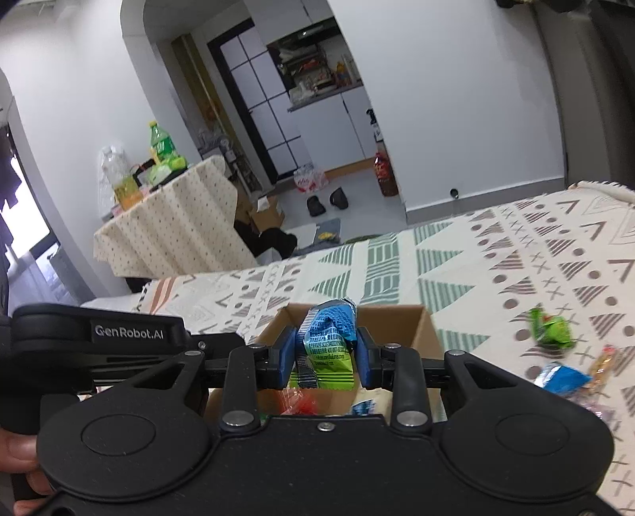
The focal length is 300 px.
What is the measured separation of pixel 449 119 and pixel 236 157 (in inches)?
96.04

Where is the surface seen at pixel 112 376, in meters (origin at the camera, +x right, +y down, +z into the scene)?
(-0.100, 0.054, 0.105)

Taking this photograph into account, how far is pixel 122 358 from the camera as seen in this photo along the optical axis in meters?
0.097

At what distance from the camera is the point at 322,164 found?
2.626 m

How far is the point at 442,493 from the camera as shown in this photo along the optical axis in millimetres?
35

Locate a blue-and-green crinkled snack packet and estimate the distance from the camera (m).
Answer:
(327,345), 0.121 m

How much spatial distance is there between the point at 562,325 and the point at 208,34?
369.3 centimetres

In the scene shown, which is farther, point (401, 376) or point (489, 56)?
point (489, 56)

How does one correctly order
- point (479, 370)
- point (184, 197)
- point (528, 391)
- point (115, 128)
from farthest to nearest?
point (115, 128) > point (184, 197) > point (479, 370) > point (528, 391)

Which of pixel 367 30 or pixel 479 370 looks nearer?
pixel 479 370

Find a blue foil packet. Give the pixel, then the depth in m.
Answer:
[559,377], 0.167 m

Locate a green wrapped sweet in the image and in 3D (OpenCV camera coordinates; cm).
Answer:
(551, 328), at (21.0, 6.2, 21.1)

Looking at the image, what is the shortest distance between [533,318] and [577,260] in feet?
0.406

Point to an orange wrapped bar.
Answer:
[603, 365]

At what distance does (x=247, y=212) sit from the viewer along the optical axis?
6.837 feet

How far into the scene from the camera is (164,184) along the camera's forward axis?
31.68 inches

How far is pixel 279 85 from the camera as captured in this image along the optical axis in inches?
105.71

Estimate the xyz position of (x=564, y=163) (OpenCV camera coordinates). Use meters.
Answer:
(1.206, -0.497, 1.068)

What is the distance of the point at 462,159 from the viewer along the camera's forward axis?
1241mm

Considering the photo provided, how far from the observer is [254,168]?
322.4 cm

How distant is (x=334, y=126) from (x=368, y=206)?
1.014 meters
